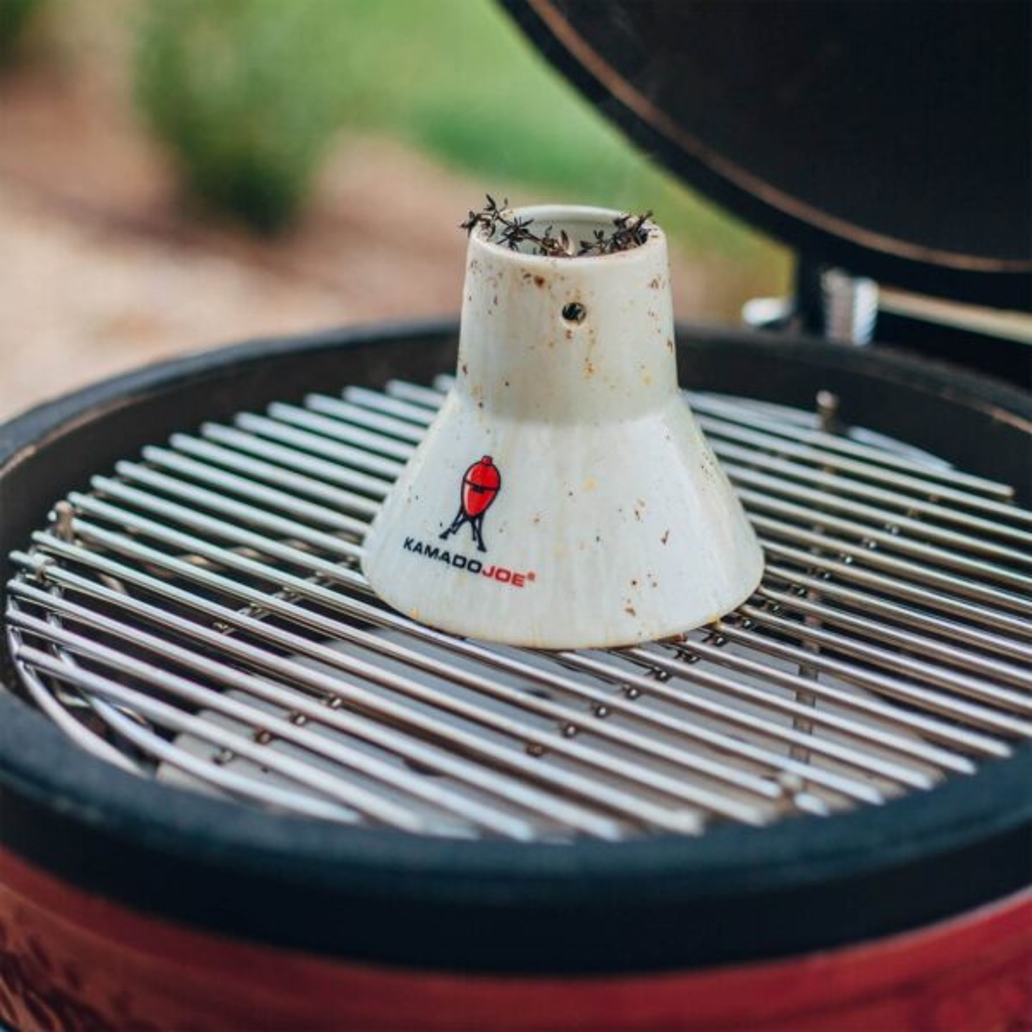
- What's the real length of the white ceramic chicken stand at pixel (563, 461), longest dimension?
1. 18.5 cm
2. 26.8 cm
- 1.
